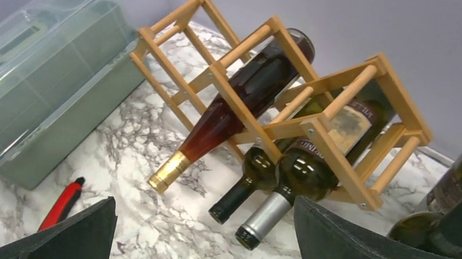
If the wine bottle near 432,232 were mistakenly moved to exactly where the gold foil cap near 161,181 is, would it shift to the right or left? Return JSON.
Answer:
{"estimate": "left"}
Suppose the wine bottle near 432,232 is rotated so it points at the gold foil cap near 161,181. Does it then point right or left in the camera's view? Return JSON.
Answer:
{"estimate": "left"}
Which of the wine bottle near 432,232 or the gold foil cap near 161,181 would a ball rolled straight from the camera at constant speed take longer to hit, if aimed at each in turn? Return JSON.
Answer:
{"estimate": "the gold foil cap"}
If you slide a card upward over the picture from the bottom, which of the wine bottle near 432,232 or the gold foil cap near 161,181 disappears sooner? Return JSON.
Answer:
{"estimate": "the wine bottle"}
